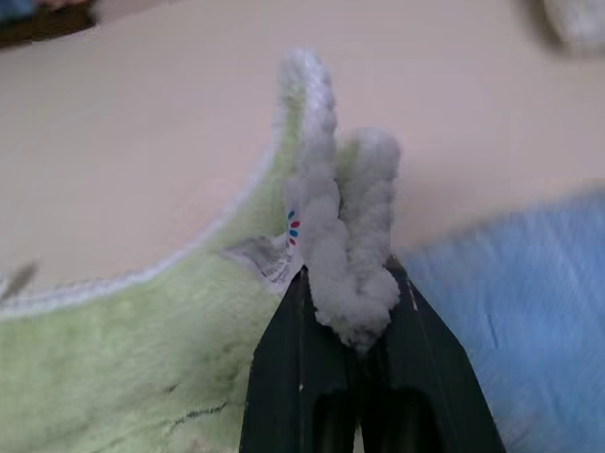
the spot at pixel (337,246) distance to camera (cm) = 7.7
the spot at pixel (316,166) depth estimate (cm) = 9.2
distance from camera to the spot at pixel (504,7) (cm) = 26.9
camera range to the spot at pixel (329,185) (cm) = 8.9
the spot at pixel (11,285) vs the spot at pixel (456,340) nearer = spot at pixel (456,340)
